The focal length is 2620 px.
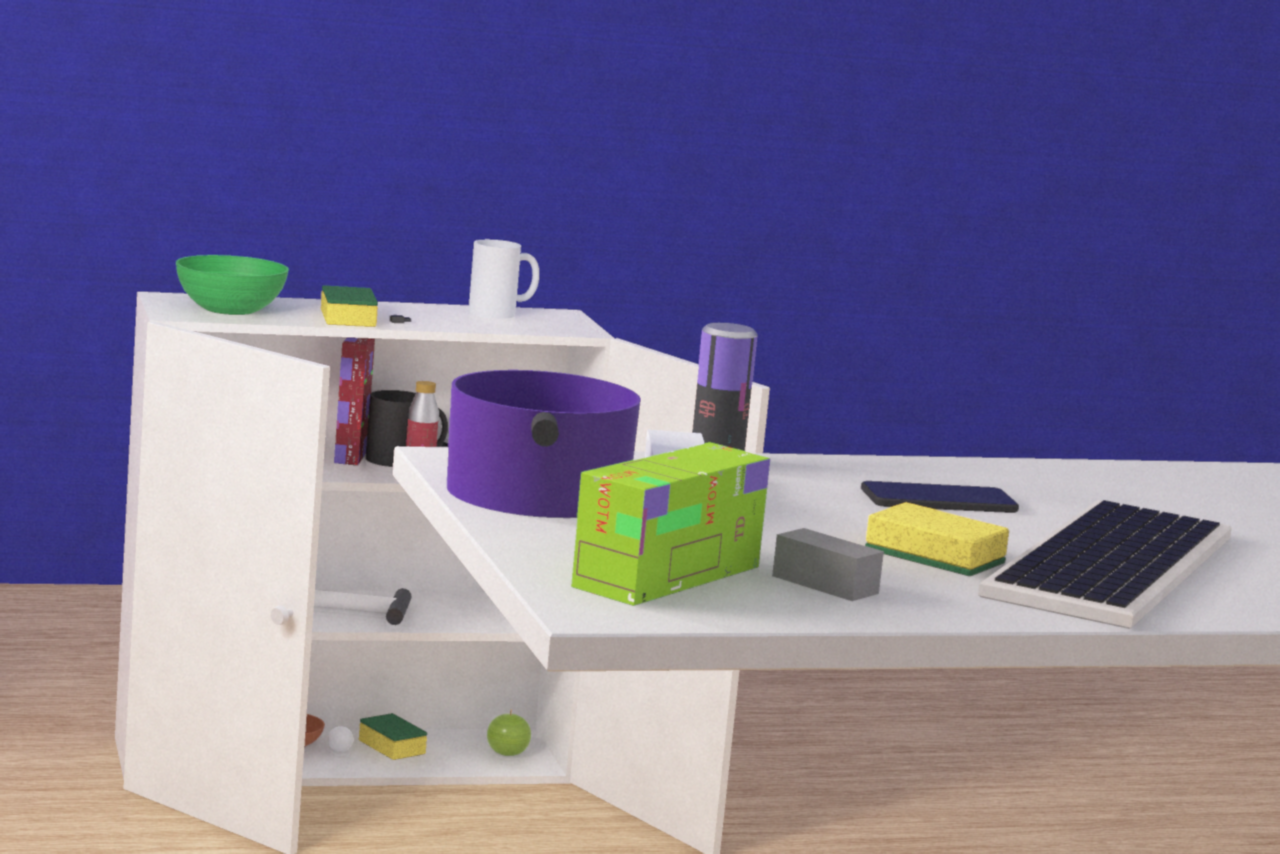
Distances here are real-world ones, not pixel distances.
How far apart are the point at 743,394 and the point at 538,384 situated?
210mm

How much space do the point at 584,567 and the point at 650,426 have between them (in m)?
1.805

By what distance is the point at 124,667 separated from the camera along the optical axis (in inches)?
156.44

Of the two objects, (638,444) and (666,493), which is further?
(638,444)

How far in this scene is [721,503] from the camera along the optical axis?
2.124 m

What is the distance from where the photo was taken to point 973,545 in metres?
2.219

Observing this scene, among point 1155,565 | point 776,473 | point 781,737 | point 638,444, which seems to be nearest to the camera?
point 1155,565

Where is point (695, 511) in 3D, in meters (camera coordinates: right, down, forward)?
(0.044, 0.068, 2.094)

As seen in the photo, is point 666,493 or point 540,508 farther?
point 540,508

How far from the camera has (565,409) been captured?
2427mm

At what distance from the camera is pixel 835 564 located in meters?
2.127

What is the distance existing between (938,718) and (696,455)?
8.209 feet

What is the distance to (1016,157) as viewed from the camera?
5.140 metres

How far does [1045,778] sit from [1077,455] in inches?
45.90

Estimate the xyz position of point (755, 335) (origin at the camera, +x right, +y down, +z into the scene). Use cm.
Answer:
(11.0, -8.7, 250.4)

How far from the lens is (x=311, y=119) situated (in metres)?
4.758

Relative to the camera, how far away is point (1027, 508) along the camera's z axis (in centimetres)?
247.9
